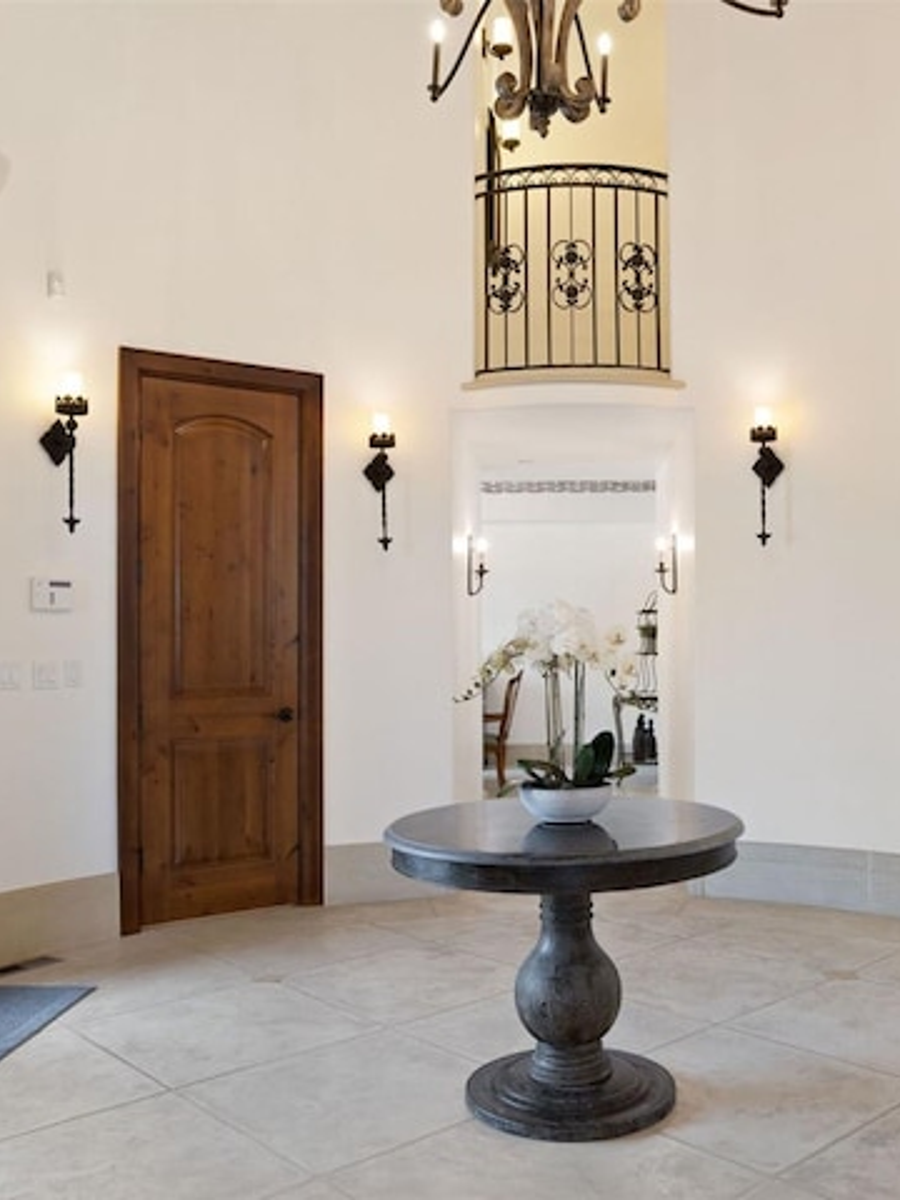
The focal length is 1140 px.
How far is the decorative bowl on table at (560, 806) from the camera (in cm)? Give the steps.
Opposite edges: (519, 799), (610, 799)
Real size ~ 26.1 cm
Size in the image = 610 - 519 = 91 px
Distance = focal length * real size / size in the image = 1140 * 26.1 / 91 = 327.0 cm
